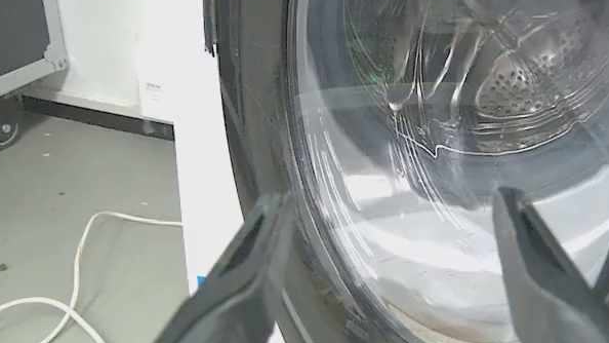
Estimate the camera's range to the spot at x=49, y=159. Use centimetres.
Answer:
120 centimetres
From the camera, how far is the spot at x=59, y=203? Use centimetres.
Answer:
105 centimetres
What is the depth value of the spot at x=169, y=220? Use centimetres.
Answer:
100 centimetres
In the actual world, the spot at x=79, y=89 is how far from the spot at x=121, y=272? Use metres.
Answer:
0.60 metres
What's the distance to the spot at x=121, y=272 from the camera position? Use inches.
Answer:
35 inches
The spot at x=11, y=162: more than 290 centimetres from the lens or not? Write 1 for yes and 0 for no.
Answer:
0
